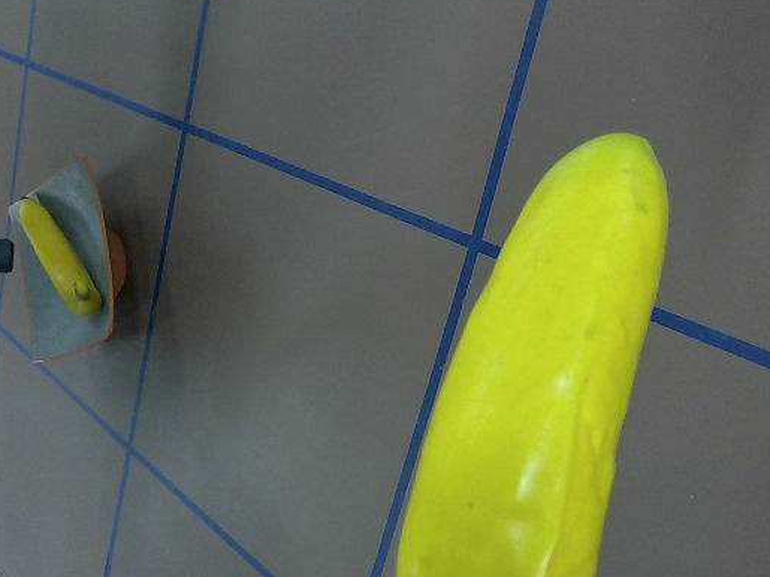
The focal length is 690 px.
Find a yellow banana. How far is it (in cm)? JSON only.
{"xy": [498, 556], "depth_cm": 12.3}
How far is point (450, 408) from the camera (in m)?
0.144
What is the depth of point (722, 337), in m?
0.426
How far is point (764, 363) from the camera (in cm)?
41.3
